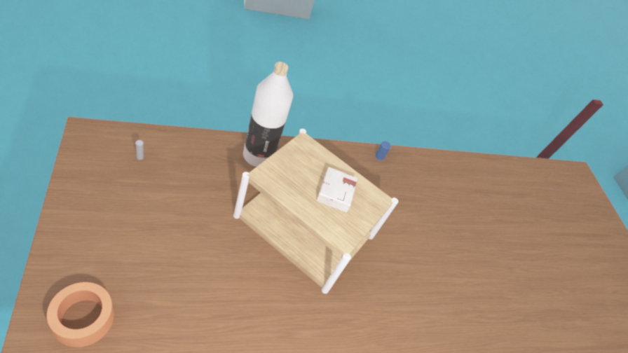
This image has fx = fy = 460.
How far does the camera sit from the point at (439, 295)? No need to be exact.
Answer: Approximately 113 cm.
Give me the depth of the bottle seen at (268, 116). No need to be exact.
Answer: 109 cm, roughly.
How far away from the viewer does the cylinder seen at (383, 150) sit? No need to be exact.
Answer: Maybe 133 cm.
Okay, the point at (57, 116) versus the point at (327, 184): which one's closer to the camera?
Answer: The point at (327, 184) is closest.
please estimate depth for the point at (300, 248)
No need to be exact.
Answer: 109 cm or so.
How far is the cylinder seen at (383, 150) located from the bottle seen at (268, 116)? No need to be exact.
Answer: About 40 cm, straight-line.
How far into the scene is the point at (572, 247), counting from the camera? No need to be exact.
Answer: Roughly 135 cm from the viewpoint.
